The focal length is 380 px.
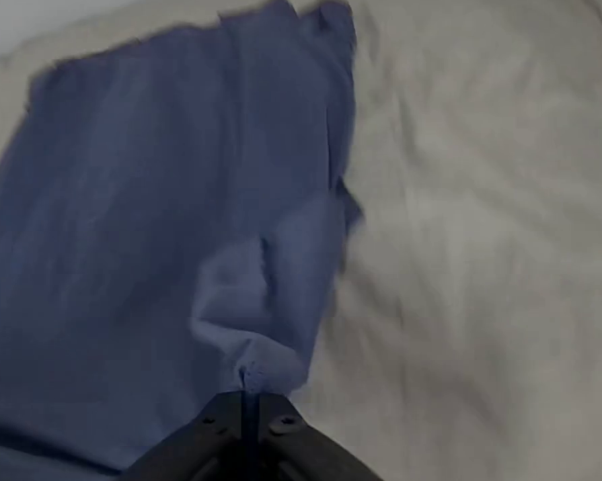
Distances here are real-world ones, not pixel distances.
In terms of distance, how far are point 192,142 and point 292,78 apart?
0.111m

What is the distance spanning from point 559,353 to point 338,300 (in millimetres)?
136

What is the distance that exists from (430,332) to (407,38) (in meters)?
0.358

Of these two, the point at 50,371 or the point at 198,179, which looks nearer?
the point at 50,371

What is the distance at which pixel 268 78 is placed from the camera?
34.2cm

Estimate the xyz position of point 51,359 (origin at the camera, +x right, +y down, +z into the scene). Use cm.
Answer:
(-16.9, 8.4, 21.6)

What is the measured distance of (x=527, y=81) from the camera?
0.324 metres

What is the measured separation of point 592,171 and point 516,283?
5.44 inches

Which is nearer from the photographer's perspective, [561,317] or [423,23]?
[561,317]

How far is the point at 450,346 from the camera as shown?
196 mm

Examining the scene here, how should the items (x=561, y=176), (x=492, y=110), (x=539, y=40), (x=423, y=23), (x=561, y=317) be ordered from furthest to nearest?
(x=423, y=23), (x=539, y=40), (x=492, y=110), (x=561, y=176), (x=561, y=317)

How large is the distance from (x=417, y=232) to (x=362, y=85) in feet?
0.608

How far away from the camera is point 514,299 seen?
0.674 ft

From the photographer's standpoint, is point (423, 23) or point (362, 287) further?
point (423, 23)

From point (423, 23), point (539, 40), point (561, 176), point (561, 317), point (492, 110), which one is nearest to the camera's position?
point (561, 317)

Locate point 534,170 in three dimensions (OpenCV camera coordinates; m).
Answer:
(0.182, -0.052, 0.260)

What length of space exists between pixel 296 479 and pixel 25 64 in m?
1.052

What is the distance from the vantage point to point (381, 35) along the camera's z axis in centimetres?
41.8

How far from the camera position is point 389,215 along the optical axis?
0.255 metres

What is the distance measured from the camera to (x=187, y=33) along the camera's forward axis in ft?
1.494

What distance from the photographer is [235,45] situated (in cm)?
40.6

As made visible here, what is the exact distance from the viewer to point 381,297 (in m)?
0.221

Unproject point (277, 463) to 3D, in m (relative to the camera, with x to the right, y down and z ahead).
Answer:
(-0.004, 0.050, 0.076)
